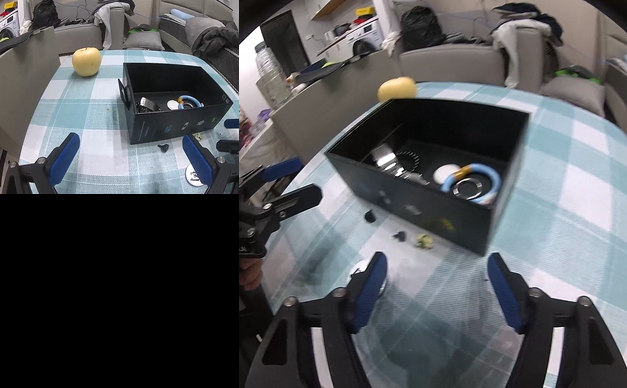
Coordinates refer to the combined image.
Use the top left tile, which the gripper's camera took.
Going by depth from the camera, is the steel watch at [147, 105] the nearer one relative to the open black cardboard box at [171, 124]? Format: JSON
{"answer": false}
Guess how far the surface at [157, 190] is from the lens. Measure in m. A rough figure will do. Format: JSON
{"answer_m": 0.12}
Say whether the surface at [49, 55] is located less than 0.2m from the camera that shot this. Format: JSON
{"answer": false}
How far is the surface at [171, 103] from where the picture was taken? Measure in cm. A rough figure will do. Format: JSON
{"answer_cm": 23}
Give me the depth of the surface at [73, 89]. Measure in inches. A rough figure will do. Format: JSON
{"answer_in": 11}
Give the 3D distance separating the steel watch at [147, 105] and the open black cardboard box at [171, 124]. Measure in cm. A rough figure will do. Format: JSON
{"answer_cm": 5}
